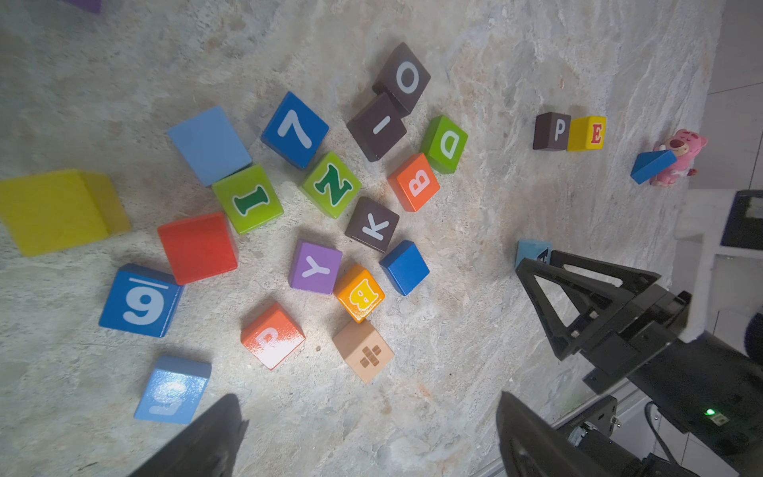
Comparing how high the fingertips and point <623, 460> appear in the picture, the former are higher.
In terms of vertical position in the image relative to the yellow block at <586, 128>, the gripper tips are further down.
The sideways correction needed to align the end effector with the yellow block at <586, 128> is 0.213 metres right.
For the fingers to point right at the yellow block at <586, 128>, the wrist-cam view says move up.
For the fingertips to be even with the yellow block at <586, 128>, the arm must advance 0.221 metres.
